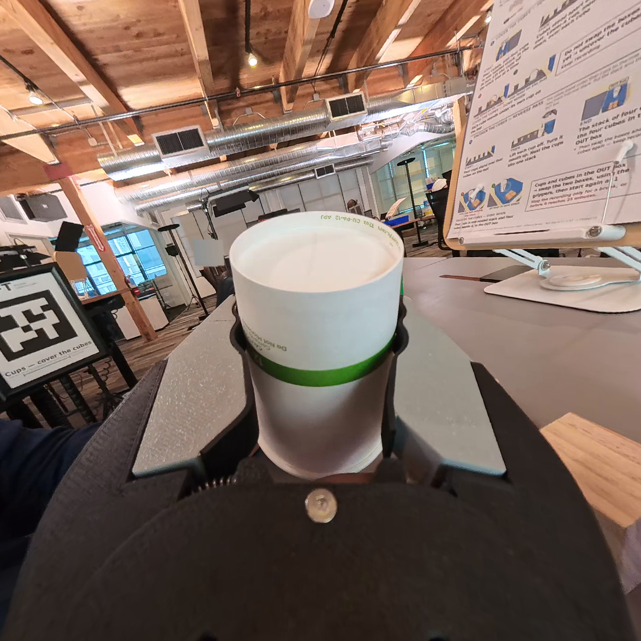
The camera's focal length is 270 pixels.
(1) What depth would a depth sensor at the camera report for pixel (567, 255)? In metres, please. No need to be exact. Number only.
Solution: 2.5
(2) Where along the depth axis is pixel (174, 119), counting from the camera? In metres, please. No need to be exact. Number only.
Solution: 4.1
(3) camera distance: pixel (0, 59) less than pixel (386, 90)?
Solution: Yes
